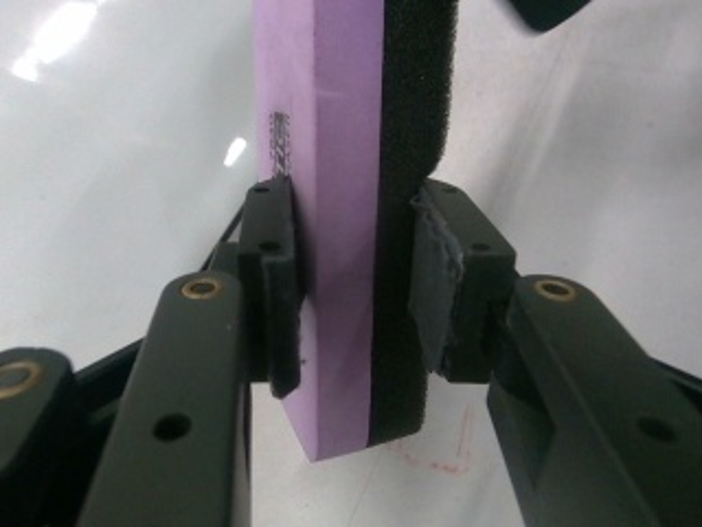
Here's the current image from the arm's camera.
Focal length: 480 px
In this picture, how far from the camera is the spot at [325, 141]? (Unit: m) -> 0.095 meters
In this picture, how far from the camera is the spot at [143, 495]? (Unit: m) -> 0.043 meters
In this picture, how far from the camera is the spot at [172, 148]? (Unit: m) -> 0.190 meters
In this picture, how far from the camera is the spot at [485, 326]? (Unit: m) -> 0.086 meters
